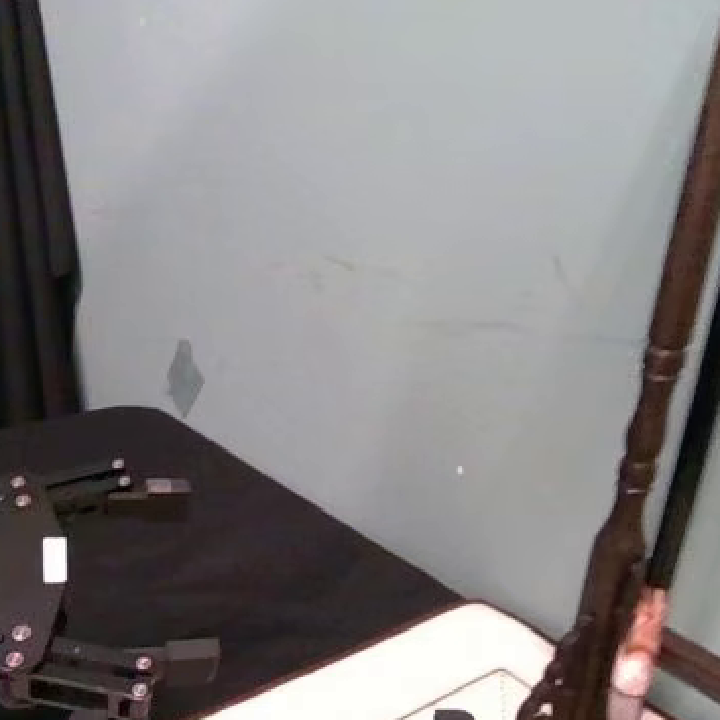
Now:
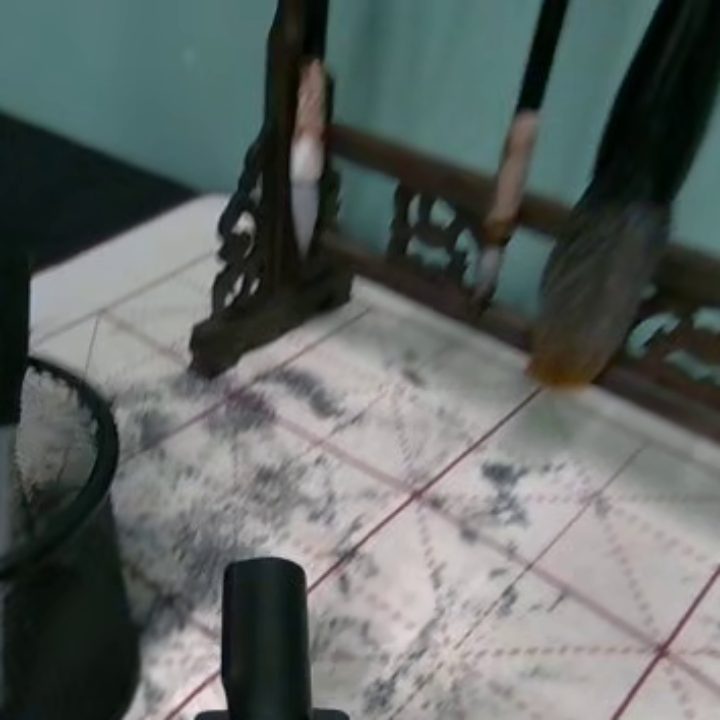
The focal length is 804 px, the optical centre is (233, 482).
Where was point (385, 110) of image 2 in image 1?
[690, 569]
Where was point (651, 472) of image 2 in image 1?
out of view
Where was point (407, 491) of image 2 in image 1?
out of view
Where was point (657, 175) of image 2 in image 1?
out of view
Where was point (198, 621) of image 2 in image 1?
out of view
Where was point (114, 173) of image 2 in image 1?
[368, 558]
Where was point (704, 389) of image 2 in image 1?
out of view
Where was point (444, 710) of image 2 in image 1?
out of view
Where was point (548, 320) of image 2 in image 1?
out of view
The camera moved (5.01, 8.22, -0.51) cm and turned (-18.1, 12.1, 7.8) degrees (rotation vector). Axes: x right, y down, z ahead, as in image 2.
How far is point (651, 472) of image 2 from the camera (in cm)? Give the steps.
Same point in image 1: out of view, so can't triangulate
Depth by eye ≈ 31.9 cm
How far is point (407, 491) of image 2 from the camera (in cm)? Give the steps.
Same point in image 1: out of view, so can't triangulate
Depth by eye ≈ 31.3 cm
